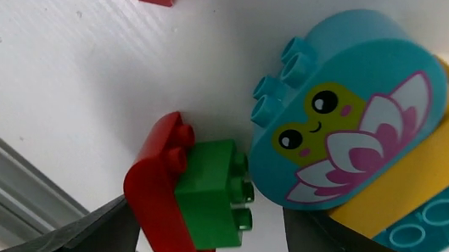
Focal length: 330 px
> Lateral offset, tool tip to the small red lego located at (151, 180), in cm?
left: 1.9 centimetres
